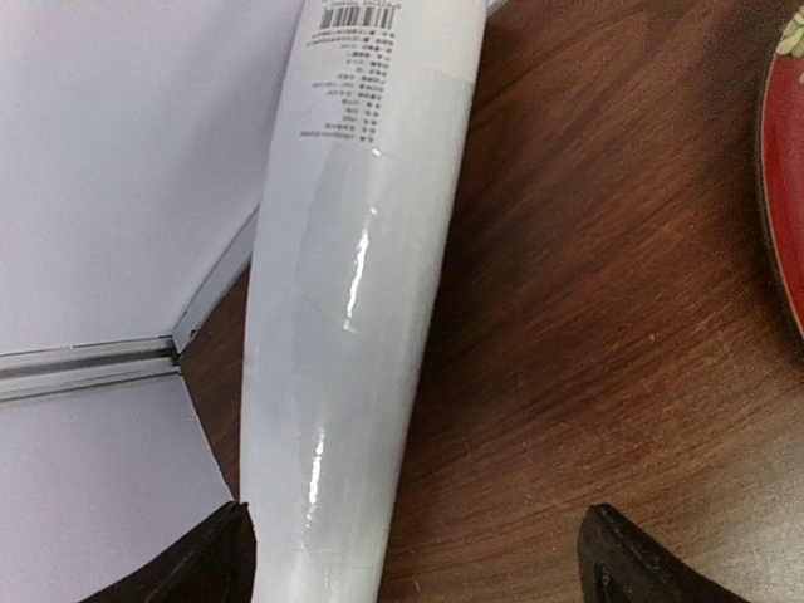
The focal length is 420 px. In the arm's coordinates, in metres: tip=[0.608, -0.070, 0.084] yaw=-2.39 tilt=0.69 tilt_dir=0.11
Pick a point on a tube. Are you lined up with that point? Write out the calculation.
Tube: pixel (367, 147)
Going straight down, the gripper lands at: (520, 450)
Error right in the picture ≈ -0.024 m
Error up in the picture ≈ 0.099 m
Picture right, in the arm's axes = (cos(yaw), sin(yaw)) = (cos(-2.39), sin(-2.39)) = (-0.731, -0.683)
Picture up, in the arm's axes = (-sin(yaw), cos(yaw)) = (0.683, -0.731)
Move = error right × picture right + error up × picture up = -0.024 × (-0.731, -0.683) + 0.099 × (0.683, -0.731) = (0.085, -0.056) m
New position = tip + move = (0.608, -0.070) + (0.085, -0.056) = (0.693, -0.126) m
Length of the move = √(0.085² + (-0.056)²) = 0.102 m
Lined up (within 0.02 m)? 0.102 ≥ 0.02, so no
